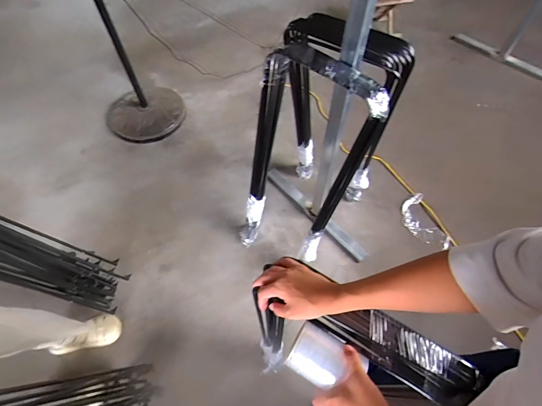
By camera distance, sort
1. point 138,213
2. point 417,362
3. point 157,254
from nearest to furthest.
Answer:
1. point 417,362
2. point 157,254
3. point 138,213

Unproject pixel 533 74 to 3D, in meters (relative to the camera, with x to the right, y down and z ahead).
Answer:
(1.595, -0.781, 1.987)

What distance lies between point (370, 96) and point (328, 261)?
2.734ft

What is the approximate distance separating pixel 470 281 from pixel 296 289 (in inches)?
8.53

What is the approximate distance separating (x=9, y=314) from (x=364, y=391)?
0.956 meters

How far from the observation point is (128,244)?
1447mm

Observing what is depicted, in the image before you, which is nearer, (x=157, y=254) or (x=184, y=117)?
(x=157, y=254)

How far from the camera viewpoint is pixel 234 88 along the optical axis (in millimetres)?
1955

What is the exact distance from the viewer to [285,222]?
5.101 feet

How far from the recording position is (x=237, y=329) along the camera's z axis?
1284mm

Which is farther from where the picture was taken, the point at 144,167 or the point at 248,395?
the point at 144,167

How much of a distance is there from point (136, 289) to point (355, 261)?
3.047 ft

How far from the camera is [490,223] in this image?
5.228ft

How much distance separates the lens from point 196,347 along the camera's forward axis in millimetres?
1226

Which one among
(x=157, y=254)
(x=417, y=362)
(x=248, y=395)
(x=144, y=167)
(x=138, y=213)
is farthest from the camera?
(x=144, y=167)

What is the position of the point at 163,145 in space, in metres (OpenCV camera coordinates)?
(-0.596, -0.317, 1.807)

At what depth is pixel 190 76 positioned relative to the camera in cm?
188.7

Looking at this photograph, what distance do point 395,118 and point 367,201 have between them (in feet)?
1.683

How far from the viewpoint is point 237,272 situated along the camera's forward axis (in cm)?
141.9

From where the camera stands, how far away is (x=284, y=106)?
6.124ft

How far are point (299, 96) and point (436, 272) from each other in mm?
911

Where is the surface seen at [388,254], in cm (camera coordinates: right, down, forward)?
(51.2, 22.3, 144.2)

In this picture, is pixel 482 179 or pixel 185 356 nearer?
pixel 185 356
